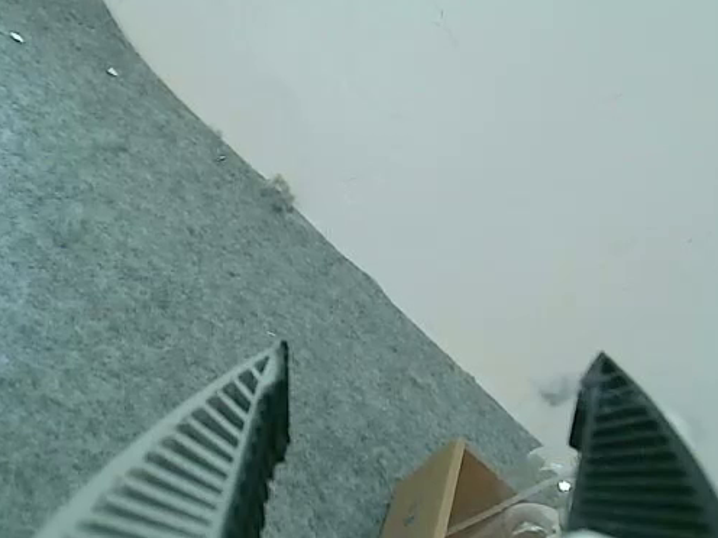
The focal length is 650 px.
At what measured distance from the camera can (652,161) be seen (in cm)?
45.3

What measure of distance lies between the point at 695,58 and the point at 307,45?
282 mm

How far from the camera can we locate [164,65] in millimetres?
580

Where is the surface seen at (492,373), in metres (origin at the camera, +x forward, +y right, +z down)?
(0.553, 0.113, 0.089)

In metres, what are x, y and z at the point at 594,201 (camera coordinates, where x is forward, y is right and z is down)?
(0.476, 0.171, -0.049)

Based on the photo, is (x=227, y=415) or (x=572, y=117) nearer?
(x=227, y=415)

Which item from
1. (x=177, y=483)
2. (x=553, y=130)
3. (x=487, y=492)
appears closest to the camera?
(x=177, y=483)

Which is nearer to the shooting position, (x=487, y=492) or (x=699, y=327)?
(x=487, y=492)

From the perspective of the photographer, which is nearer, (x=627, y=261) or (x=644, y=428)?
(x=644, y=428)

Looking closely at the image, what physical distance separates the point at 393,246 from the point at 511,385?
154 millimetres

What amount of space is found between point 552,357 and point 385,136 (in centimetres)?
22.4

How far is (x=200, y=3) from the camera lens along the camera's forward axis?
55.2cm

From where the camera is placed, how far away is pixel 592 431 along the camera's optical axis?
0.343 feet

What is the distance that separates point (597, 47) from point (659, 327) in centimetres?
20.8

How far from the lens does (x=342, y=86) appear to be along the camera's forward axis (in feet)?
1.720

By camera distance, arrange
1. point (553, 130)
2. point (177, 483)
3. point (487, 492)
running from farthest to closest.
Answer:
point (553, 130) > point (487, 492) > point (177, 483)

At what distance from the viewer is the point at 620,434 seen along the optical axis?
0.102 meters

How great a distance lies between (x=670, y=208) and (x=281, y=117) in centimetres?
31.1

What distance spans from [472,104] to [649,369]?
0.801 feet

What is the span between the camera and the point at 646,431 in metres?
0.100

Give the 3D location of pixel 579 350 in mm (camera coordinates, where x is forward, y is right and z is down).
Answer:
(523, 176, 65)

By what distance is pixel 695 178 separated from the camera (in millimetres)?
445

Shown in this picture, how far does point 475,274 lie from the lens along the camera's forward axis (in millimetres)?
533
